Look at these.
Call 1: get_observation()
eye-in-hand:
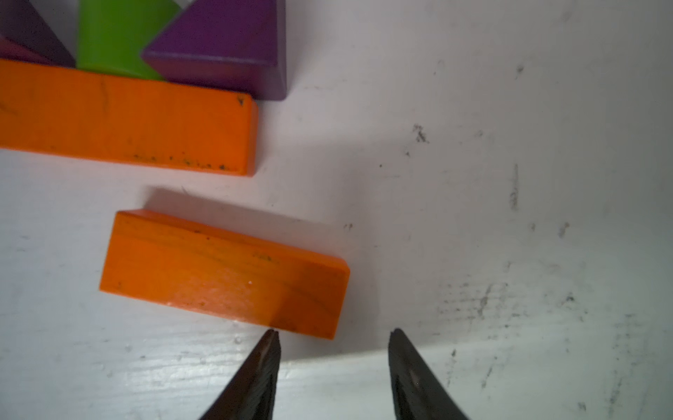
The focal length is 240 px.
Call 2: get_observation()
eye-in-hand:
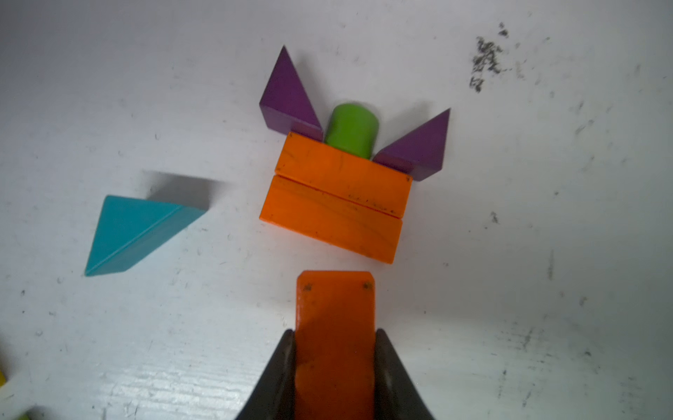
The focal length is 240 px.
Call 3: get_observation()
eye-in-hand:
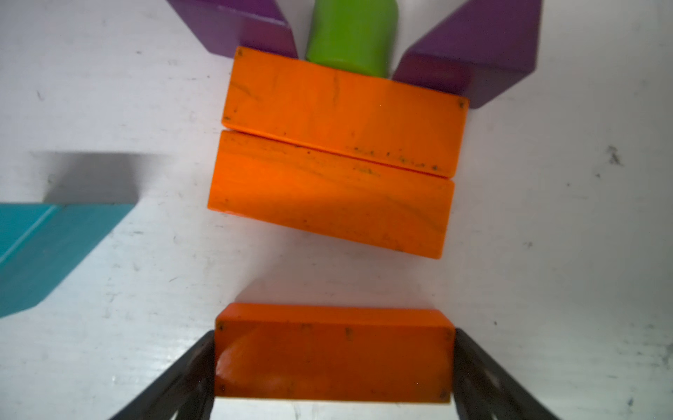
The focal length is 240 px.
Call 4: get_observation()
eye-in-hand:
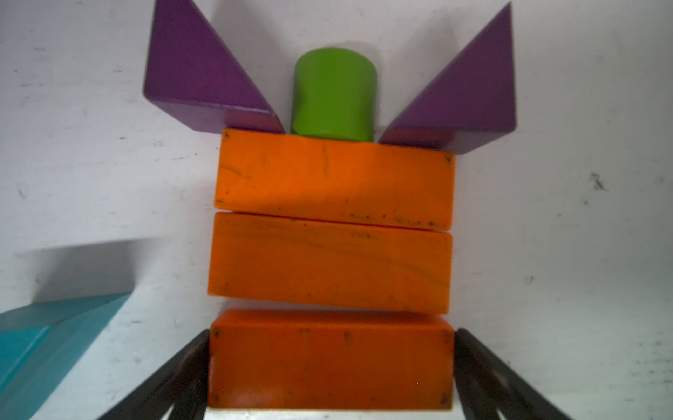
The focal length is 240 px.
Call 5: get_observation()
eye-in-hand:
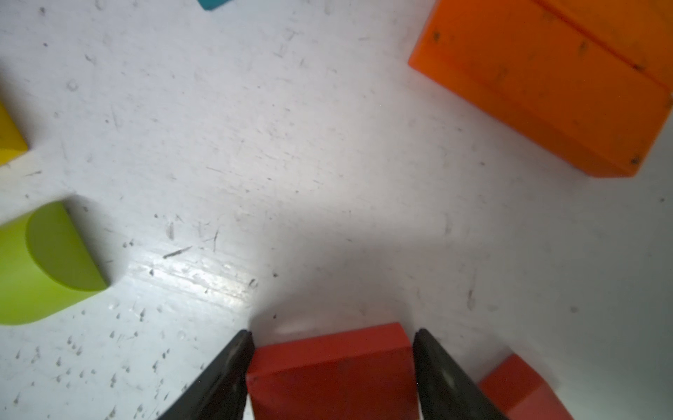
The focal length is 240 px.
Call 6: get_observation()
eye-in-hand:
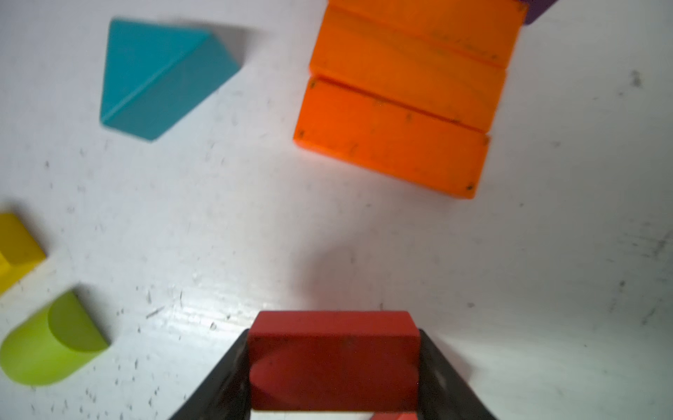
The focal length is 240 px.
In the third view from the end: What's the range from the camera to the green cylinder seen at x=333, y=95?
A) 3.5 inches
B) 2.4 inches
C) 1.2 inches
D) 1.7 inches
A) 3.5 inches
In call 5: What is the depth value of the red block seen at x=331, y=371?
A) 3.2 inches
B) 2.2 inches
A) 3.2 inches
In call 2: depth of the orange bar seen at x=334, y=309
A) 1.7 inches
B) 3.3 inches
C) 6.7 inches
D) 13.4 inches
B) 3.3 inches
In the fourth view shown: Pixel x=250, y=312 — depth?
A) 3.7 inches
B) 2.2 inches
A) 3.7 inches
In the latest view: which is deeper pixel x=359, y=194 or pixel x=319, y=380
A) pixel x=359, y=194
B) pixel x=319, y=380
A) pixel x=359, y=194
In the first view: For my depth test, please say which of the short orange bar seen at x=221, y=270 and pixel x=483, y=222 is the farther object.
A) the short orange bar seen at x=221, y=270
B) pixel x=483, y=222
B) pixel x=483, y=222
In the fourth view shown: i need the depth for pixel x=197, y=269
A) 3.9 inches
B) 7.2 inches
A) 3.9 inches
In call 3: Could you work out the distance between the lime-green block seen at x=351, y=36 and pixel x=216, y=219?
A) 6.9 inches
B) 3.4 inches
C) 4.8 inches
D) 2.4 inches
B) 3.4 inches
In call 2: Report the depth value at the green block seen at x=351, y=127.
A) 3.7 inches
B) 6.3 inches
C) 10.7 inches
B) 6.3 inches
